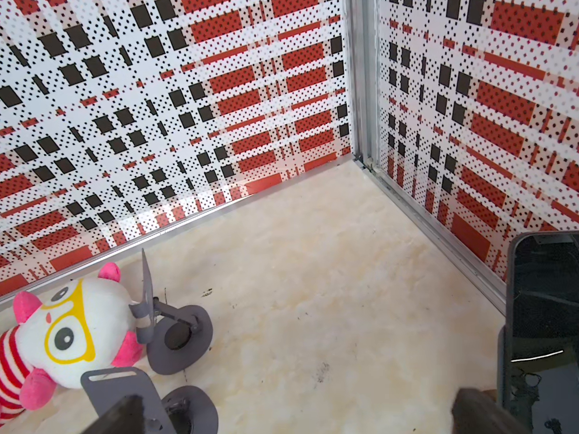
### Someone sees this photo reflected in a mirror. Which half, left or right, should they look at to find the plush toy?
right

### In a camera coordinate system whose z axis points into the scene, would the plush toy sit at a higher z than the phone?
yes

### Along the image's horizontal, which way should someone push the plush toy to move it toward the phone, right or left?
right

### Moving straight from the camera at a steady speed, which of the phone or the plush toy would be reached later?
the plush toy

### In a per-half count of items, which half's total, right or left, does the phone add to?
right

